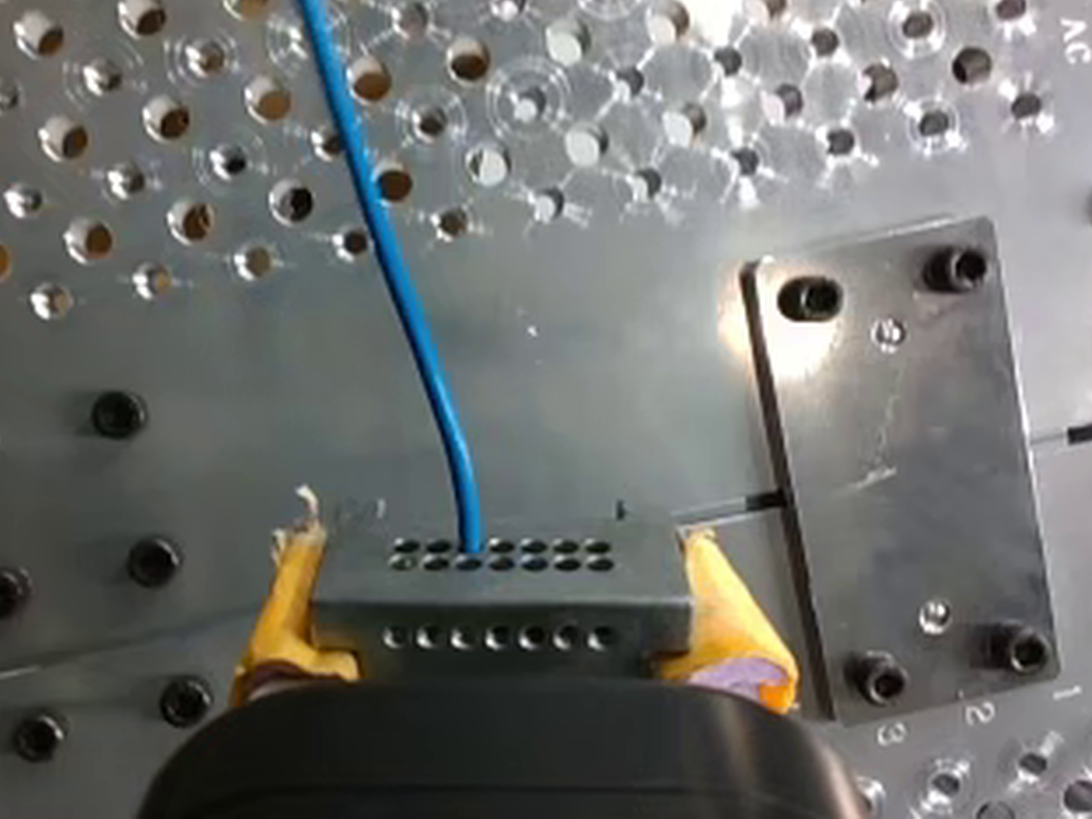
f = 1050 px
### The dark plate: how wide? Answer in metres.
0.051

### I'd like the real length of the dark plate, please. Answer in metres.
0.099

### between the connector and the dark plate which is further from camera
dark plate

### If you stretched a string from the connector at pixel (502, 603) straight to the dark plate at pixel (901, 467), how long would it be? Answer in metres.
0.139

